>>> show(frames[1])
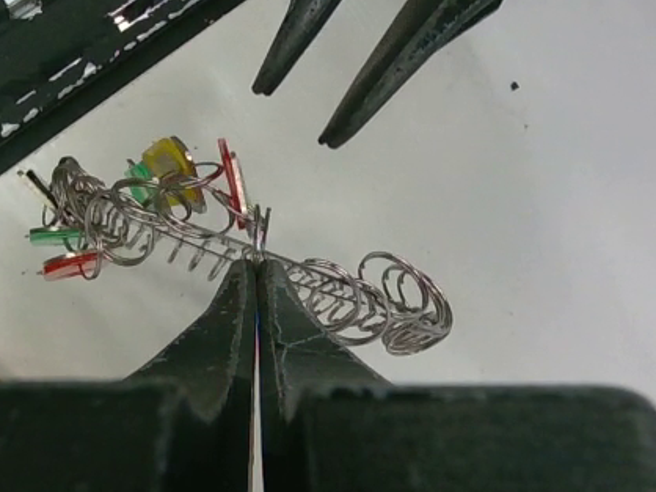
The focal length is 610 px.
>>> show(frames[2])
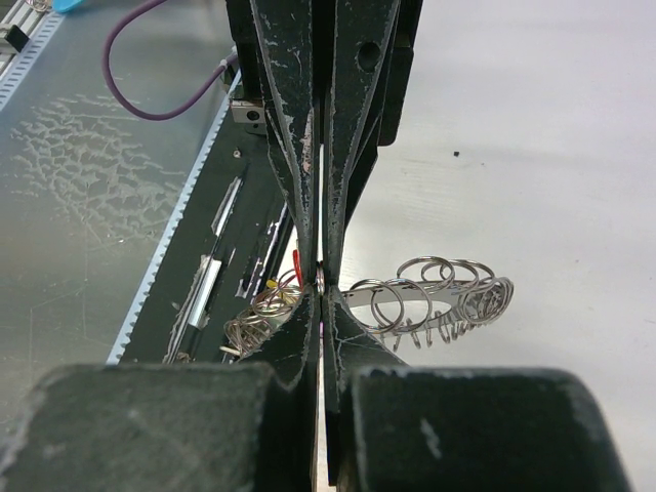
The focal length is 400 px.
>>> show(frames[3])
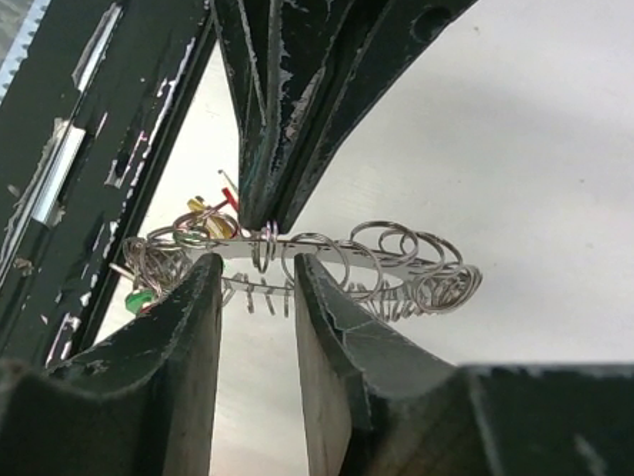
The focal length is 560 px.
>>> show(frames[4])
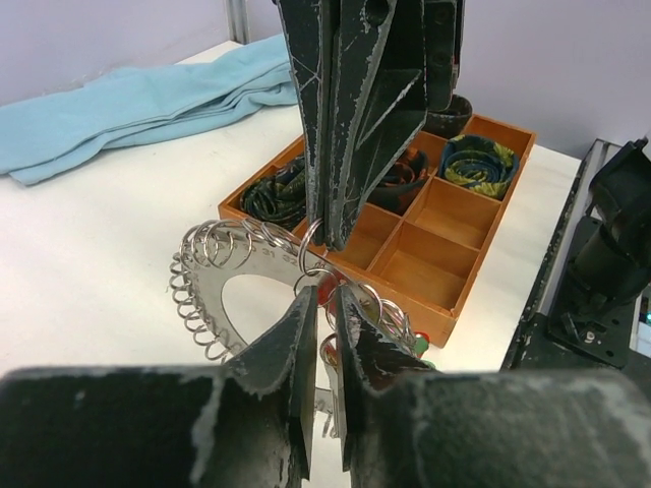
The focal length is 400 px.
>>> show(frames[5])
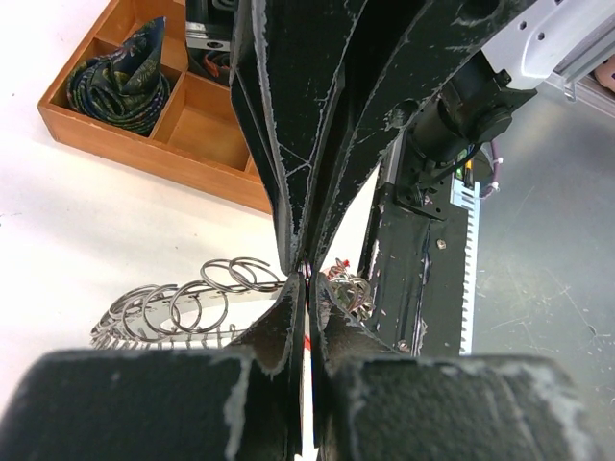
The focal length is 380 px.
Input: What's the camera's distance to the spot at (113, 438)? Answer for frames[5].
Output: about 30 millimetres
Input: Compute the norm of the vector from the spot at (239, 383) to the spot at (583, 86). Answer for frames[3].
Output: about 308 millimetres
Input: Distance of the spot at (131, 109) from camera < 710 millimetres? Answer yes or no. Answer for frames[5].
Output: yes
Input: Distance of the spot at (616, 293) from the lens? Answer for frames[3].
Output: about 371 millimetres
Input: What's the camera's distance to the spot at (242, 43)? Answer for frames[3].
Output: about 147 millimetres
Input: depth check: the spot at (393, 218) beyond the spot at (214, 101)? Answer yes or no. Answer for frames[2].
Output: no
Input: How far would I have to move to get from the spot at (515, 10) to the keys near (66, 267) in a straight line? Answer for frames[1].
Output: about 334 millimetres
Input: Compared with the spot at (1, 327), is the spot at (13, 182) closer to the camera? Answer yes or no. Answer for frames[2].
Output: no
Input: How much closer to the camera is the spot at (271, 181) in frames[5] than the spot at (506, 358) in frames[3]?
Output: 215 millimetres
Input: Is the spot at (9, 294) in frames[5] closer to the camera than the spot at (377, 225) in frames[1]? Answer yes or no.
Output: yes
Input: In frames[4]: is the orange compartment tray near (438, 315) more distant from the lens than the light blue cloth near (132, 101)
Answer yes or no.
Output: no
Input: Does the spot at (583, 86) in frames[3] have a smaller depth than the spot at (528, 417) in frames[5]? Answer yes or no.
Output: no
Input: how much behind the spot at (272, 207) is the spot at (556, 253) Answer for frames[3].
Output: about 216 millimetres
